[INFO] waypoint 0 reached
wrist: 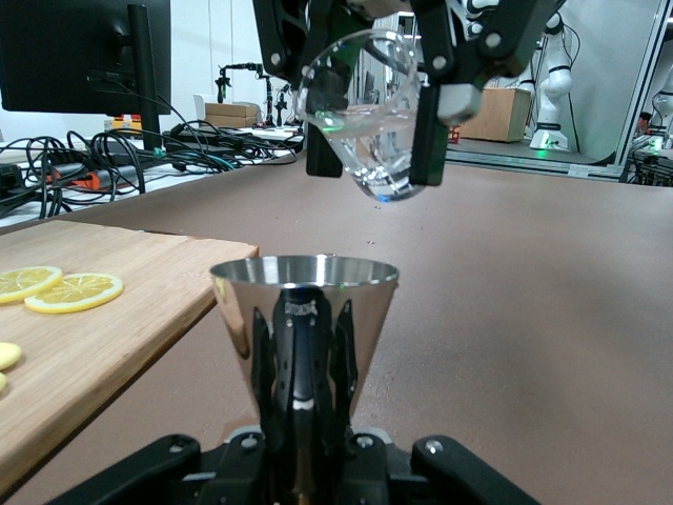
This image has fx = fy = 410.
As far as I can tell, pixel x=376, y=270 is 103 millimeters from the camera.
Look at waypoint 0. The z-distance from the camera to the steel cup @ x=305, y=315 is 82 millimeters.
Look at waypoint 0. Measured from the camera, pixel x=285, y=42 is 215 millimeters away.
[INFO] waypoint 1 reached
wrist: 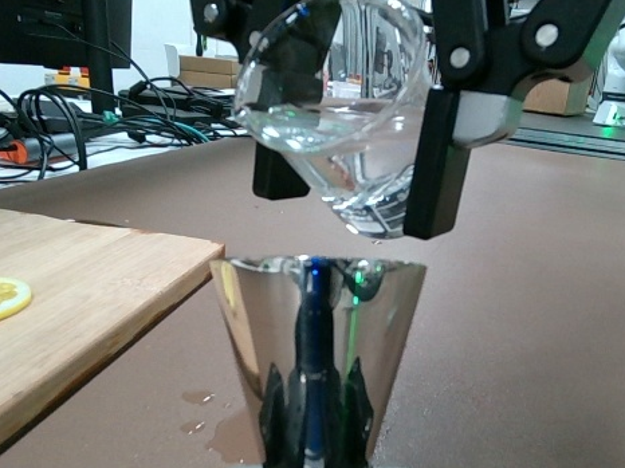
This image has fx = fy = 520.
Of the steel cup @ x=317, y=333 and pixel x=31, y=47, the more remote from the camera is pixel x=31, y=47.
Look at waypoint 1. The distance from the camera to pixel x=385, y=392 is 104 millimeters.
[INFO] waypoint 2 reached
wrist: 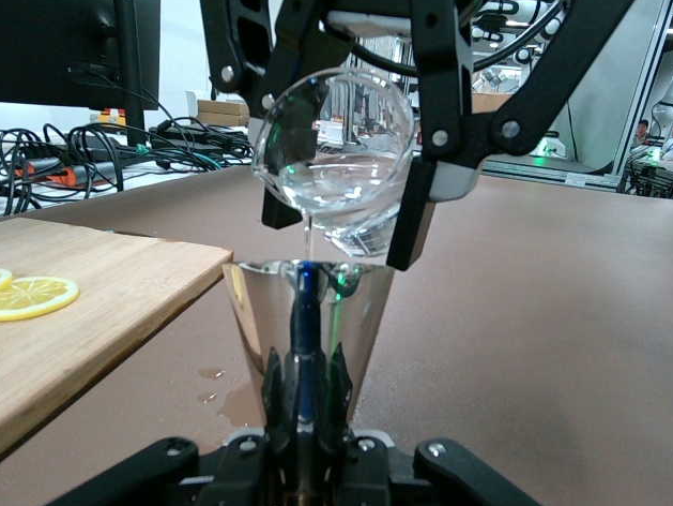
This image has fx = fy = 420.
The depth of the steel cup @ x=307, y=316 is 98 millimeters.
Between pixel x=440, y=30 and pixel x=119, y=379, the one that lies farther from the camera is pixel x=119, y=379.
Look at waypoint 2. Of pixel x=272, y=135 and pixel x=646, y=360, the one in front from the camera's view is pixel x=272, y=135.
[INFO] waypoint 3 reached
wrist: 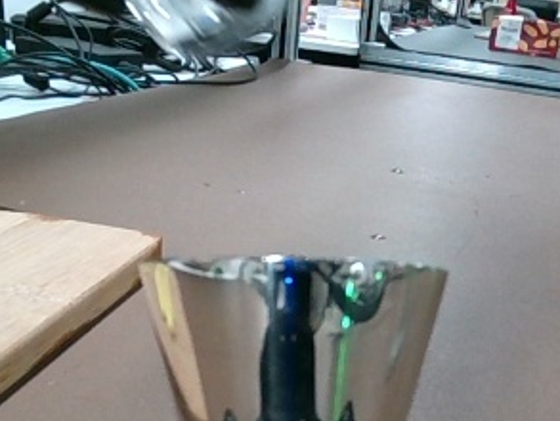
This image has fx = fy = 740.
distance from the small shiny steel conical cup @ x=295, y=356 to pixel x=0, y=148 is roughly 564 millimeters
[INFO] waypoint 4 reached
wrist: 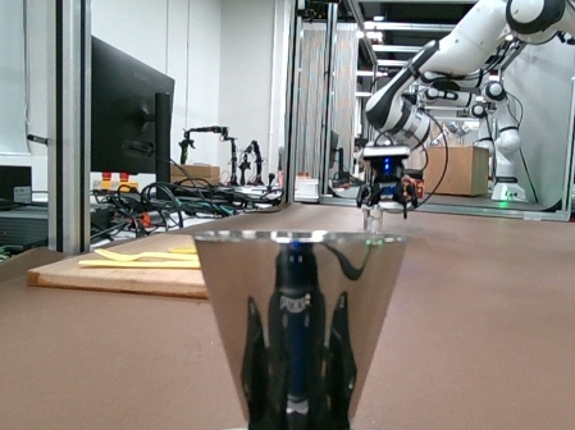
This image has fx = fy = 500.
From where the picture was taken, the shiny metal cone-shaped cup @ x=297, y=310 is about 92 millimeters away.
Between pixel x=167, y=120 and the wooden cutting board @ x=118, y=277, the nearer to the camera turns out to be the wooden cutting board @ x=118, y=277.
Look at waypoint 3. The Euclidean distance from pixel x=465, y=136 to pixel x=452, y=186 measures 247 millimeters.
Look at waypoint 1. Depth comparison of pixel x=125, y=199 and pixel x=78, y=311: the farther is pixel x=125, y=199.
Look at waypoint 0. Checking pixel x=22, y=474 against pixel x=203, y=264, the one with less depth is pixel x=22, y=474.
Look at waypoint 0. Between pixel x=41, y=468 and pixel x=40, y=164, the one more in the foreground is pixel x=41, y=468.
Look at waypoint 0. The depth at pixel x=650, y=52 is 1632 millimeters.
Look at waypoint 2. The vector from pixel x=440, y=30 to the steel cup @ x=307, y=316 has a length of 112 millimeters.
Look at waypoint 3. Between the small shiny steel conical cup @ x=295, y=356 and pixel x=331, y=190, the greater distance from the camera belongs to pixel x=331, y=190.
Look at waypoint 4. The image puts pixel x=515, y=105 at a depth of 2890 millimeters.
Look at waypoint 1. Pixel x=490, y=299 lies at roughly 372 millimeters from the camera.
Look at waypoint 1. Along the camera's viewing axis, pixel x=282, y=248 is 448 millimeters out.
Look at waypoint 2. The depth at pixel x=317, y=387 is 100 millimeters.
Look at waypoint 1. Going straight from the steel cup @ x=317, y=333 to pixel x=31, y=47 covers 1007 millimeters.
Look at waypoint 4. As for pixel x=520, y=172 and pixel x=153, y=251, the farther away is pixel x=520, y=172.
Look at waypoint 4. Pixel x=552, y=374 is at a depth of 354 millimeters.
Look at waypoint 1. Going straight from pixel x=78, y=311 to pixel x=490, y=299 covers 269 millimeters.
